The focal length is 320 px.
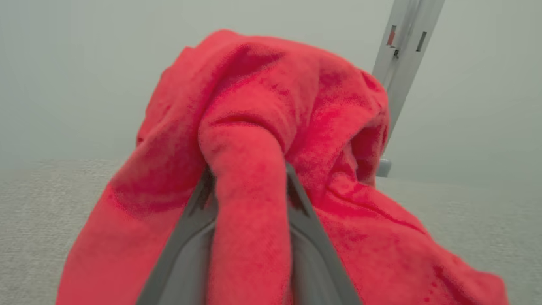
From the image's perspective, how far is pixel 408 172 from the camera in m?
0.73

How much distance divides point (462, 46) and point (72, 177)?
2.156 feet

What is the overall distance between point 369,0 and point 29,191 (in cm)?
57.6

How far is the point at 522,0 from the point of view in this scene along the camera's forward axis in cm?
55.6

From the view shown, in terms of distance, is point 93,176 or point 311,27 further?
point 311,27

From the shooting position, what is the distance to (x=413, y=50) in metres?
0.60

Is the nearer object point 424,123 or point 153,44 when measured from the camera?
point 153,44

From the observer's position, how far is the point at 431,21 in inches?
22.67

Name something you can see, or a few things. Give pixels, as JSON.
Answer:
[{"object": "garment", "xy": [277, 124]}]

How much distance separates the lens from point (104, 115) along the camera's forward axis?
0.65m

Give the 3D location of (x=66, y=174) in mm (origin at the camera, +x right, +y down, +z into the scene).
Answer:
(-234, 25, 340)

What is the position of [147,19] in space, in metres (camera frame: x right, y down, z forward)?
(-0.224, -0.242, 0.555)

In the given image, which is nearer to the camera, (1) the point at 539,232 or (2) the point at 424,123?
(1) the point at 539,232

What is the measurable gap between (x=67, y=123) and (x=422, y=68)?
0.73m

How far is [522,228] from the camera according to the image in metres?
0.37

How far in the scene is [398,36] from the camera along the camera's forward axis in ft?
1.94

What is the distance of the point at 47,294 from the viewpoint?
0.688 ft

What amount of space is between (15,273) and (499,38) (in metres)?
0.76
